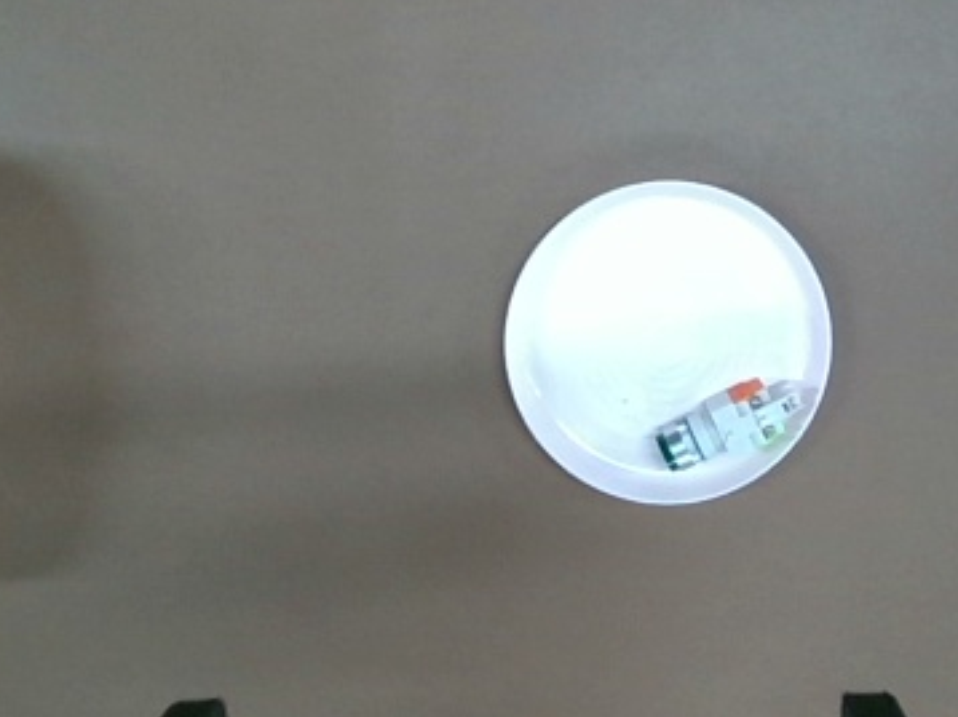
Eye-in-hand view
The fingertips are 44.4 cm off the work surface.
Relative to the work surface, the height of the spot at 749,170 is 0.0 cm.
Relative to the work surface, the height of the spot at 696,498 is 1.7 cm.
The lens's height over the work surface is 59.9 cm.
